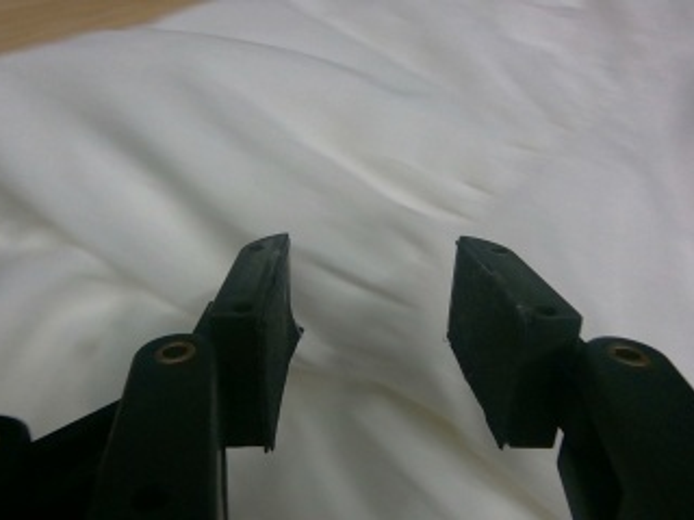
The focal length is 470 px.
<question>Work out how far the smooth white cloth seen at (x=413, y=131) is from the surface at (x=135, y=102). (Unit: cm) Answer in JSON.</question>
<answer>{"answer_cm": 13.6}</answer>
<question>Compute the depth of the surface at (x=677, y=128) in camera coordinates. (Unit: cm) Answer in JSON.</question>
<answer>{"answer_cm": 27.1}</answer>
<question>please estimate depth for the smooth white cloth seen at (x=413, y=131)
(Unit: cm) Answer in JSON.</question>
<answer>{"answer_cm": 24.0}</answer>
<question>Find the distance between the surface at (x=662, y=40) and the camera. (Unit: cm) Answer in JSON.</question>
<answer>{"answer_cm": 32.2}</answer>
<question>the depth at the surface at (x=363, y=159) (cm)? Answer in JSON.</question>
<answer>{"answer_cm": 22.6}</answer>
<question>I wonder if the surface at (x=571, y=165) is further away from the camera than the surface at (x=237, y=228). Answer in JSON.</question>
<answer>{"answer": true}</answer>
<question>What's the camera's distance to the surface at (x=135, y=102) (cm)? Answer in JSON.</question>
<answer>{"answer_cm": 22.0}</answer>
